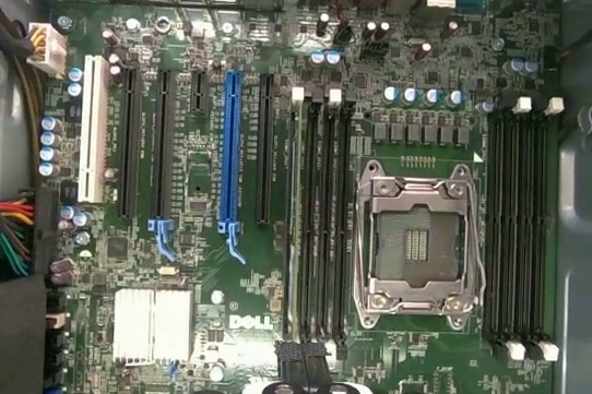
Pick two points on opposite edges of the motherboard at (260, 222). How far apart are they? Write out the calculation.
True size ≈ 30.2 cm
Edge pixels: (60, 225), (553, 219)
Size in pixels = sqrt((553 - 60)^2 + (225 - 219)^2) = 493 px
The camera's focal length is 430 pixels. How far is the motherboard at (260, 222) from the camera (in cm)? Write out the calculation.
Distance from the camera = focal length * true size / size in pixels = 430 * 30.2 / 493 = 26.3 cm
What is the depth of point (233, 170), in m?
0.258
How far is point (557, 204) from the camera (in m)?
0.272
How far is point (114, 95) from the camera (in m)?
0.263
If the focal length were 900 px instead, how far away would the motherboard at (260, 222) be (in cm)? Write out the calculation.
Distance from the camera = focal length * true size / size in pixels = 900 * 30.2 / 493 = 55.1 cm
